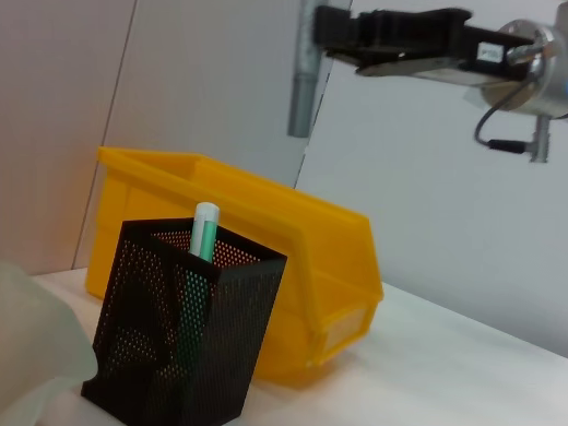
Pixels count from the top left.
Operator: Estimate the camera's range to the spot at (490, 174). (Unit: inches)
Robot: 33.1
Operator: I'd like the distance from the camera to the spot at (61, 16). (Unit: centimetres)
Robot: 48.7
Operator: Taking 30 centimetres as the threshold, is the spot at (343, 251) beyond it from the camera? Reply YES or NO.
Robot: YES.
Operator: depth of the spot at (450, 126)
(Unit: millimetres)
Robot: 856
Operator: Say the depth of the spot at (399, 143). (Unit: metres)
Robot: 0.883
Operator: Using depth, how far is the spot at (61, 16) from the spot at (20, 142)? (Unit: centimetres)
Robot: 9.6
